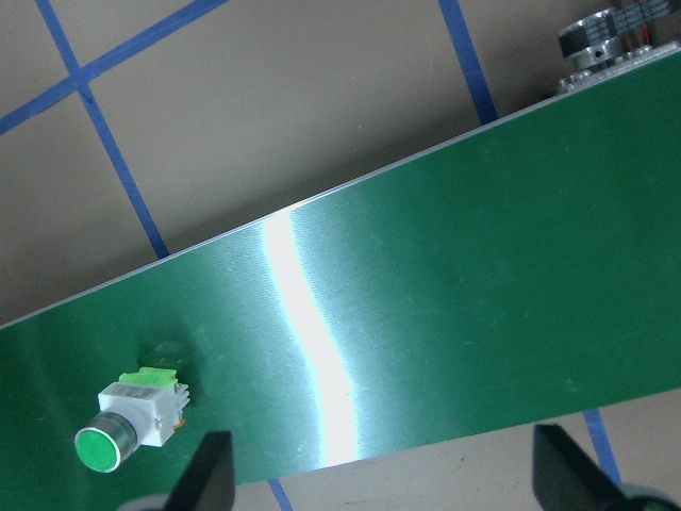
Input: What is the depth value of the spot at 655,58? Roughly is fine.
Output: 202 mm or so.
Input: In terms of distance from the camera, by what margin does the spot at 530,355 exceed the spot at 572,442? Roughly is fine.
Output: The spot at 530,355 is farther by 117 mm.
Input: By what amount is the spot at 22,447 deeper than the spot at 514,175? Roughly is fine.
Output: 121 mm more distance.
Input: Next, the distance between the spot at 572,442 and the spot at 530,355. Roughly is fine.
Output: Best guess: 122 mm.
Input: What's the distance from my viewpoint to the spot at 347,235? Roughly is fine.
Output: That's 254 mm.
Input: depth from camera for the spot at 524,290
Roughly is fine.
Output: Roughly 241 mm.
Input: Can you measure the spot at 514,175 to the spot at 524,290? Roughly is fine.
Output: Looks like 56 mm.
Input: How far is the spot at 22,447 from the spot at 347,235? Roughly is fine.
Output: Roughly 290 mm in a straight line.
